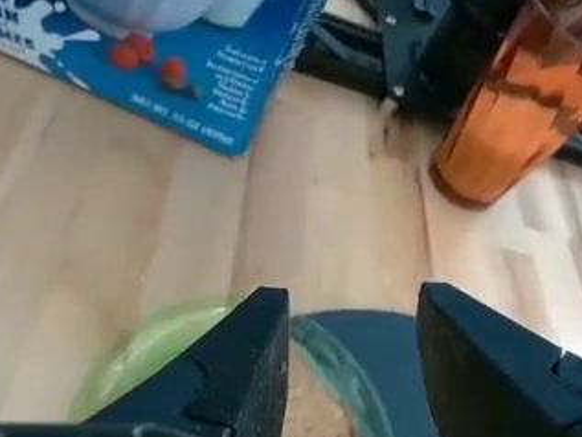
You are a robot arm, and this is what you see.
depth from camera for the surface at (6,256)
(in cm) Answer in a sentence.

Measured from the camera, the surface at (6,256) is 30.5 centimeters away.

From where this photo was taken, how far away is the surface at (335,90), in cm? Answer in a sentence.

Seen from the camera, the surface at (335,90) lies at a depth of 49.4 centimeters.

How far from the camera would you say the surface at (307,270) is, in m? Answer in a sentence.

The estimated depth of the surface at (307,270) from the camera is 0.368 meters.

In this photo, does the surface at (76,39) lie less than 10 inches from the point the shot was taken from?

No

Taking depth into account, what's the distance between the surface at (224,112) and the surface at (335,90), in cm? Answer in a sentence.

The surface at (224,112) and the surface at (335,90) sit about 14.6 centimeters from each other.

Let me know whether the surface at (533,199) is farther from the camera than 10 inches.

Yes

